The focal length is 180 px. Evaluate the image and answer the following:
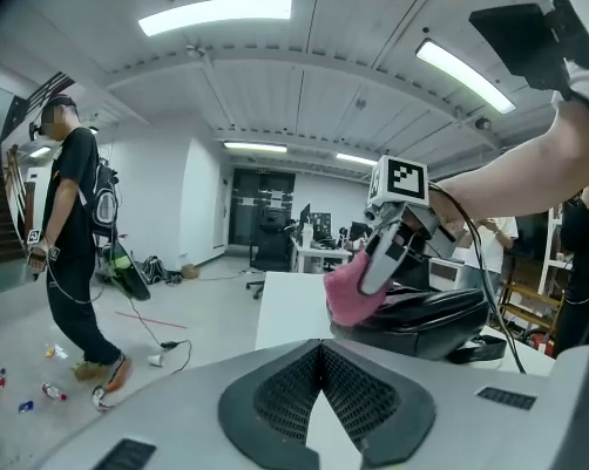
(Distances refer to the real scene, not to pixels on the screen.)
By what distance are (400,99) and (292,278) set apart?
2.733m

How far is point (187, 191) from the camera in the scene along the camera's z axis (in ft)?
9.528

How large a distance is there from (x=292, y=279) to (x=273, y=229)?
2.482 m

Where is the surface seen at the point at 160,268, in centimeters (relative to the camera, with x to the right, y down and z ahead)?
(-212.6, 48.1, 247.5)

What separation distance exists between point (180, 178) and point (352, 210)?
4.146m

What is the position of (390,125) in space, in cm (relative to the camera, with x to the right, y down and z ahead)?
(154.5, -189.9, 253.6)

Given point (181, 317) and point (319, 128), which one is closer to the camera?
point (181, 317)

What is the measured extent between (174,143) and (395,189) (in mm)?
3651

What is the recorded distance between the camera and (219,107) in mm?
2642

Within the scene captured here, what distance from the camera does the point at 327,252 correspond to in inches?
73.23

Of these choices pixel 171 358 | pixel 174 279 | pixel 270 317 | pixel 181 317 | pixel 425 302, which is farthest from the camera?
pixel 174 279

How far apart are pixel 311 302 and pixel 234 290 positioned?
2337 mm

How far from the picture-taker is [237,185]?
4884mm

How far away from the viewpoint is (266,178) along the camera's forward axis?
489.8 cm

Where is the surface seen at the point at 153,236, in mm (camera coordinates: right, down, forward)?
(-2404, -31, 2678)

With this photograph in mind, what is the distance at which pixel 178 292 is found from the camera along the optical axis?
7.157ft

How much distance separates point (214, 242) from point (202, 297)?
235.5cm

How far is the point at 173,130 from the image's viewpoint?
2663mm

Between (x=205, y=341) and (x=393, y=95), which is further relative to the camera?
(x=393, y=95)

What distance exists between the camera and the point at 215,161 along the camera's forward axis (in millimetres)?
3865

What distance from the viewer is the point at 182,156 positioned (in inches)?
106.92

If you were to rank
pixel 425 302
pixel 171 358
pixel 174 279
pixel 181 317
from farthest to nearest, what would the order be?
pixel 174 279 → pixel 181 317 → pixel 171 358 → pixel 425 302
